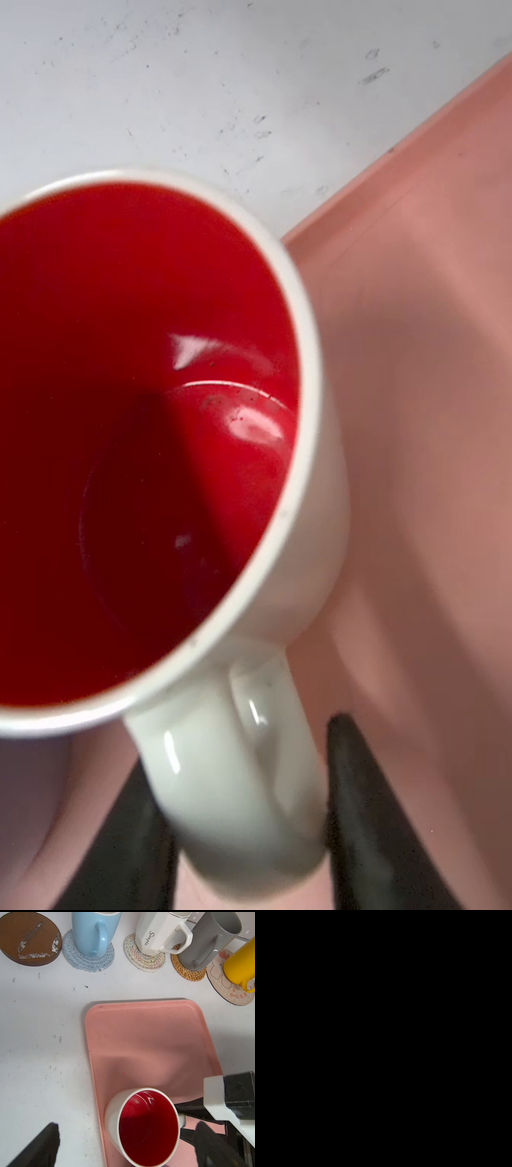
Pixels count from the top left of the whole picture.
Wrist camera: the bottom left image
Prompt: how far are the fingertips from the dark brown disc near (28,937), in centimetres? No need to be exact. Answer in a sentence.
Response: Distance from the claw tips to the dark brown disc near (28,937) is estimated at 35 cm.

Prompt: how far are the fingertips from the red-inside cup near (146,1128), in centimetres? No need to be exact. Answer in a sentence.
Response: Distance from the claw tips to the red-inside cup near (146,1128) is estimated at 21 cm.

